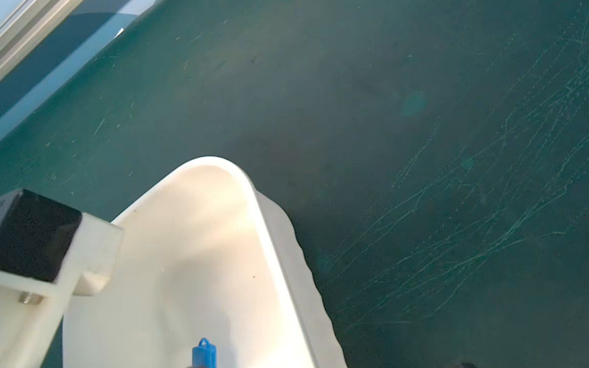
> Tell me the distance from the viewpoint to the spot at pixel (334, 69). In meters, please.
Roughly 0.285 m.
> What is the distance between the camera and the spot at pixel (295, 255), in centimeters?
The depth is 22.4 cm.
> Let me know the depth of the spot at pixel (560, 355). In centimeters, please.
It's about 15.5 cm away.
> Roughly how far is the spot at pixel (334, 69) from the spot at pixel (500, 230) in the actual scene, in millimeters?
roughly 170 mm
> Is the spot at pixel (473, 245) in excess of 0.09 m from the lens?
yes
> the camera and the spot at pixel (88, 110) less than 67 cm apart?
yes
